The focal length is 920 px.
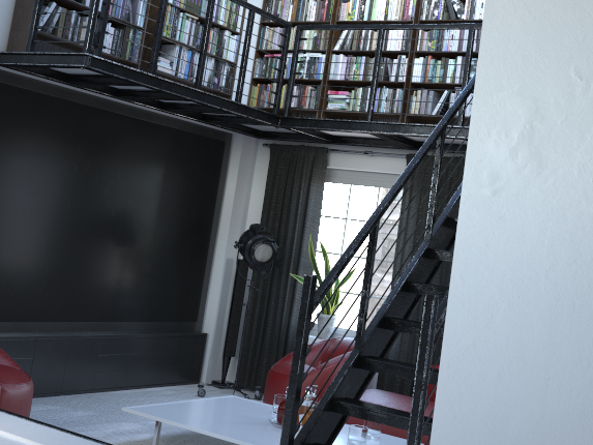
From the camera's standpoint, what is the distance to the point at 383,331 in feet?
14.3

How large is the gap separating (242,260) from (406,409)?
2232 mm

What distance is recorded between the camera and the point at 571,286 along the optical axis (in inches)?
107

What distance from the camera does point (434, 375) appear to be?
3.97 meters

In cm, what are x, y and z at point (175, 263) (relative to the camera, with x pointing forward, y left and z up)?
(872, 111, -37)

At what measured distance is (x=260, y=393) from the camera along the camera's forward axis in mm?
8576

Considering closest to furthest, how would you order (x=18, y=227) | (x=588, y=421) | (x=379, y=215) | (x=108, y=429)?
(x=588, y=421) → (x=379, y=215) → (x=108, y=429) → (x=18, y=227)

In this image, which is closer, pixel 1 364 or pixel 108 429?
pixel 1 364

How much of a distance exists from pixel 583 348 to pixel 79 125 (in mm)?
5675

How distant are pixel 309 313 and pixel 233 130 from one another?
17.3ft

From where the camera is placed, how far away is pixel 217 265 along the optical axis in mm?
9139

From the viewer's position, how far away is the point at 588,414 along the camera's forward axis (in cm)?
267

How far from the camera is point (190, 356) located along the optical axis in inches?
352

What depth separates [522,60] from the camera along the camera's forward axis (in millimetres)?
2875

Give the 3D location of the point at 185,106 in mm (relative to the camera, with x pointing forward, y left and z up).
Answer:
(7951, 950, 1005)

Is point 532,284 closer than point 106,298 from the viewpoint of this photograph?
Yes

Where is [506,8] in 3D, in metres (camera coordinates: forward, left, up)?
(2.92, -0.69, 0.70)

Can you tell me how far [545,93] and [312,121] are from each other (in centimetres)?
509

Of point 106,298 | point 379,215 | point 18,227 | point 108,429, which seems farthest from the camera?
point 106,298

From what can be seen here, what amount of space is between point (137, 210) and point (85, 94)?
3.86 feet

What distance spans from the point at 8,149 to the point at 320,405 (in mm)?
4058

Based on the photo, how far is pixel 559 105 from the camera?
2791mm
